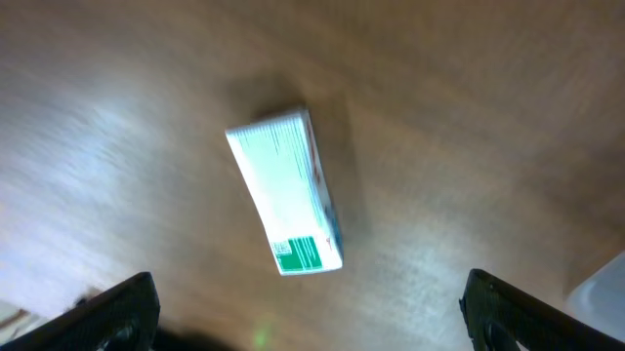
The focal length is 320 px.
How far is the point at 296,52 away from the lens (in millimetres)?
206

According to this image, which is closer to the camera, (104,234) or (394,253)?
(394,253)

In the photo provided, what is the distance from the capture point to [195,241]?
0.923ft

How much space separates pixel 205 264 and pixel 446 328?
9.07 inches

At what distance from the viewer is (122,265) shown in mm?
305

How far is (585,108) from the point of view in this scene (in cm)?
20.0

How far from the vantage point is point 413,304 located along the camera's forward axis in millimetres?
284

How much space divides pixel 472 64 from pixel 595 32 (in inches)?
2.66

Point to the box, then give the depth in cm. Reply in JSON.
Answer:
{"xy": [288, 200], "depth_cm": 21.6}

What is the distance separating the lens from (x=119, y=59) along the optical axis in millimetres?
221

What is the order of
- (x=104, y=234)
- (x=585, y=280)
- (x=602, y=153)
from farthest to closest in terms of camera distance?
(x=104, y=234), (x=585, y=280), (x=602, y=153)

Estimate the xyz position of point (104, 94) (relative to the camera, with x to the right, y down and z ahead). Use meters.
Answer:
(-0.155, -0.061, 0.233)

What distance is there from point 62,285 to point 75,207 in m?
0.109

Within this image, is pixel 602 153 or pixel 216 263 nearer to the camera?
pixel 602 153

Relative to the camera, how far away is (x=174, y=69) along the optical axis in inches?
8.66

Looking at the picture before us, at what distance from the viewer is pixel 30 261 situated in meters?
0.317

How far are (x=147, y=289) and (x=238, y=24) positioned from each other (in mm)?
172

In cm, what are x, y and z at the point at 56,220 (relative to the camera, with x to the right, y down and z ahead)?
(-23.9, 4.1, 29.0)
